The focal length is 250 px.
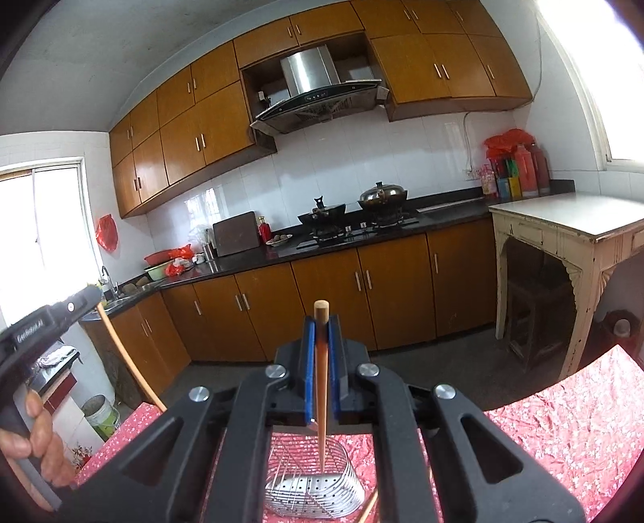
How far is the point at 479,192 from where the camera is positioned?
152.5cm

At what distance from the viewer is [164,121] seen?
1.439 meters

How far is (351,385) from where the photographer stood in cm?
7.6

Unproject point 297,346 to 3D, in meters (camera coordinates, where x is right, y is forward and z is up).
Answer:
(-0.010, 0.097, -0.034)

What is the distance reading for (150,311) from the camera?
148.1 centimetres

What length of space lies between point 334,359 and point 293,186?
1.830 meters

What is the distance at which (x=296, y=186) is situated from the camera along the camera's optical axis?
1794 millimetres

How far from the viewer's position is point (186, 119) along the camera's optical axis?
1410mm

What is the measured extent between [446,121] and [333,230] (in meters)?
1.215

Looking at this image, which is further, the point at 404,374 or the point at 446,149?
the point at 446,149

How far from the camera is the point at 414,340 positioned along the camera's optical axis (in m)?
1.377

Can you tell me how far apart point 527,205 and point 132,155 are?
9.289 feet

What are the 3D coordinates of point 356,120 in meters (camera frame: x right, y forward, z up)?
(0.256, 1.582, 1.040)

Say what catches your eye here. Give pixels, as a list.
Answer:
- pale side table (571,217)
- red flowered cloth (563,427)

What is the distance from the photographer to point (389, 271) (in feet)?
4.176

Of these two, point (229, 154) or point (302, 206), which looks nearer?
point (229, 154)

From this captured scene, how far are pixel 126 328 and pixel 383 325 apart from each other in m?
1.676
